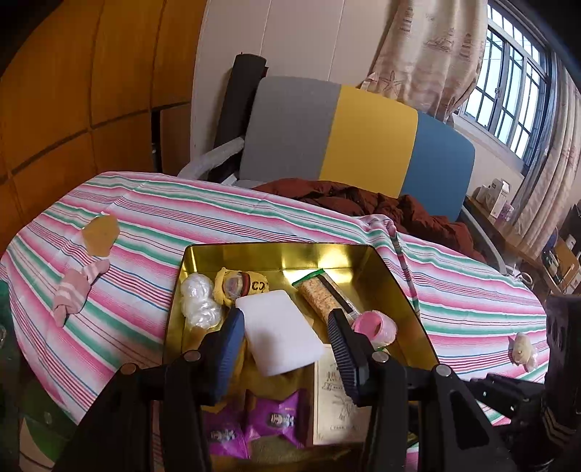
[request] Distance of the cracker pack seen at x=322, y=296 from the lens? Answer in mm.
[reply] 280 mm.
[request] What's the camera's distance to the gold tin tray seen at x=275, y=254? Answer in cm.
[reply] 31 cm.
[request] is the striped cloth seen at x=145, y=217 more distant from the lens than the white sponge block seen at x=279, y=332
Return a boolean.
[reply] True
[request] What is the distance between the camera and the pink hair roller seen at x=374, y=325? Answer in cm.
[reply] 20 cm.
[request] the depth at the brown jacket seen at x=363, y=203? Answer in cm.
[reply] 69 cm.
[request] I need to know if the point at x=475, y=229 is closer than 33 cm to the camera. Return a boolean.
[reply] False
